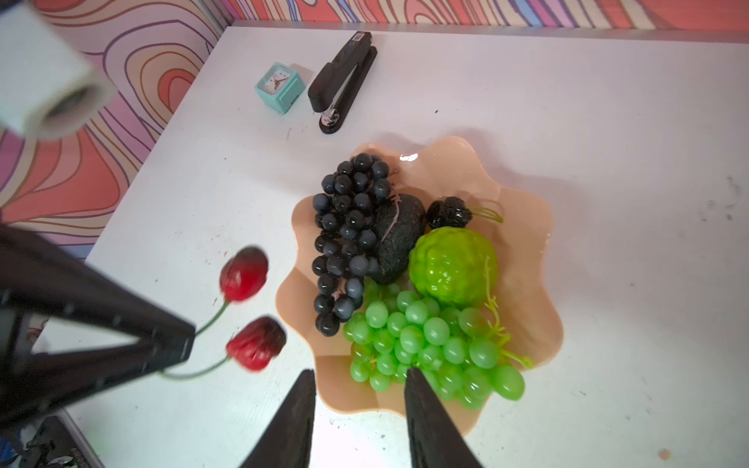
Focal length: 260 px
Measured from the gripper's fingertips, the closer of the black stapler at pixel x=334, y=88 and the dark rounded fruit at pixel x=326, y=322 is the dark rounded fruit.
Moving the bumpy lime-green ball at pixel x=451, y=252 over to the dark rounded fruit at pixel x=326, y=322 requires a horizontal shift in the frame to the left.
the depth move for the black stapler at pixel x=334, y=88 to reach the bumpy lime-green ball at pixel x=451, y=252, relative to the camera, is closer
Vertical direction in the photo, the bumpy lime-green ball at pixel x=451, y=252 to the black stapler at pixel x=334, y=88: up.
